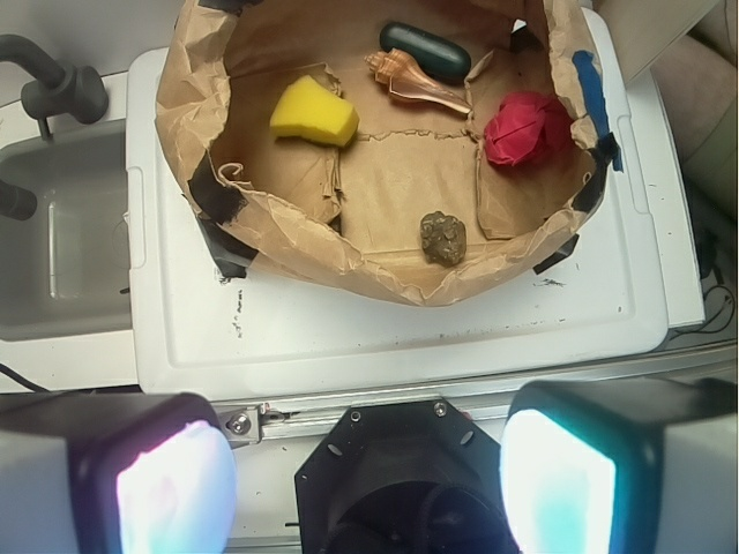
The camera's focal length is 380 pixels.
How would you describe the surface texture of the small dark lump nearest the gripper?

Rough and bumpy

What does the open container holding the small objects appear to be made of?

It appears to be made of brown paper.

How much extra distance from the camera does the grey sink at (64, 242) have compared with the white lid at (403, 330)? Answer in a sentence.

The offset in depth of the grey sink at (64, 242) relative to the white lid at (403, 330) is 9.4 cm.

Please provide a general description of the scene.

An open container with several small objects inside rests on a white plastic surface, with a sink and a dark tap to the left. Two gripper fingers with brightly lit pads are visible at the bottom of the view.

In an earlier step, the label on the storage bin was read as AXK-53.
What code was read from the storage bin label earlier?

AXK-53

